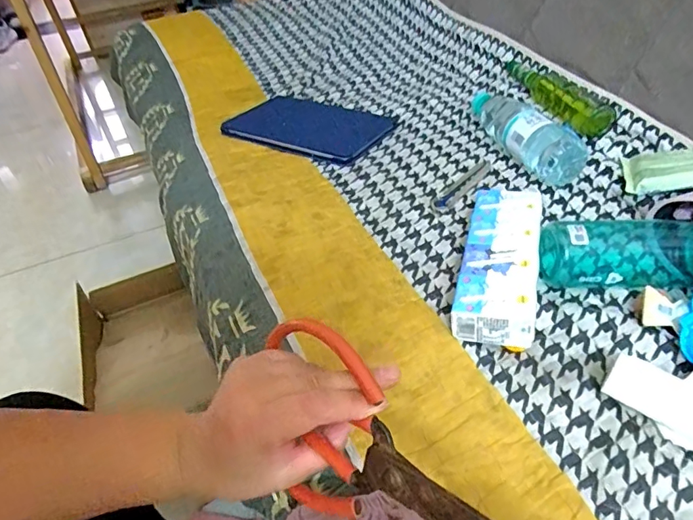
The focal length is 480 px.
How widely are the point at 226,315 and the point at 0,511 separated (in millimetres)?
263

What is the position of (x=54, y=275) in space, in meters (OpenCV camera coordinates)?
(-0.708, 0.037, 1.174)

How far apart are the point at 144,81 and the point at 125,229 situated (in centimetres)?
43.0

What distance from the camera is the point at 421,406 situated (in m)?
0.418

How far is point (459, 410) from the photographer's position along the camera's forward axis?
1.363 feet

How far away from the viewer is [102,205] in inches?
52.65

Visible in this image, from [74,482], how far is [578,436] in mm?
379

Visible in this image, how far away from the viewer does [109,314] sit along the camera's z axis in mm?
892

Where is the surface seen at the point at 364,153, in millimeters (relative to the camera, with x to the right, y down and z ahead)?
(27, -158, 718)

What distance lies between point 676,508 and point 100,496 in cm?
41.1

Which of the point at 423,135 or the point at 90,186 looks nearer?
the point at 423,135

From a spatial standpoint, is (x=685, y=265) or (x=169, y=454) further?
(x=685, y=265)

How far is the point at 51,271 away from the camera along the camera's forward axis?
1177 mm

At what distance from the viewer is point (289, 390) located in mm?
276

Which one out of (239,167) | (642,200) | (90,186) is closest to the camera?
(642,200)

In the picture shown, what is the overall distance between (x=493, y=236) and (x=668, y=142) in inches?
12.77

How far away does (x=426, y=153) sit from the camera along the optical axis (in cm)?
70.9

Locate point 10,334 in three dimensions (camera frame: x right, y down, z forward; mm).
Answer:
(-780, 173, 1124)

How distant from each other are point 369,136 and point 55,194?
1041 millimetres

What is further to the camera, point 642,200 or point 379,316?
point 642,200

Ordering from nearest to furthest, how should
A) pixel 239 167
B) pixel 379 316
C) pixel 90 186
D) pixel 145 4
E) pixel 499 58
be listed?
1. pixel 379 316
2. pixel 239 167
3. pixel 499 58
4. pixel 90 186
5. pixel 145 4

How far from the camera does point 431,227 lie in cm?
58.4

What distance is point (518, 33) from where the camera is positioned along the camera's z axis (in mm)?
888
